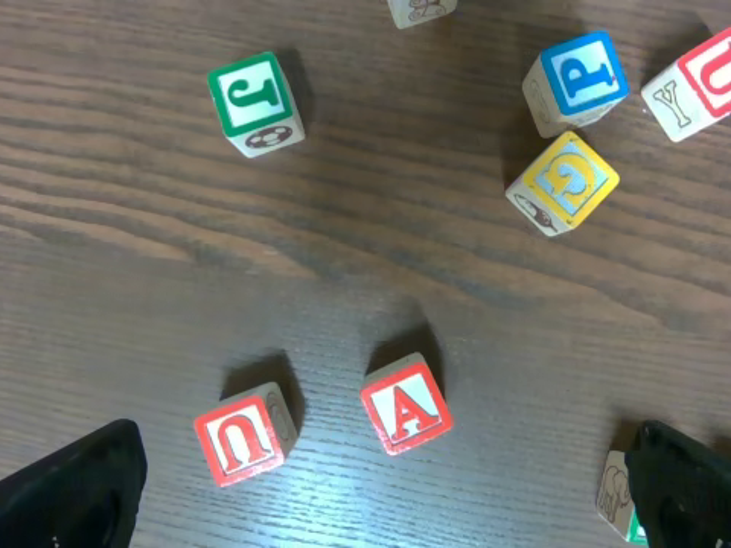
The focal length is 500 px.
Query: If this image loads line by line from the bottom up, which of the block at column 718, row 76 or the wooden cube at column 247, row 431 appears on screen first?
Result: the wooden cube
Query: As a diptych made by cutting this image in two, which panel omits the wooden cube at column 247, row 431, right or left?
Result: right
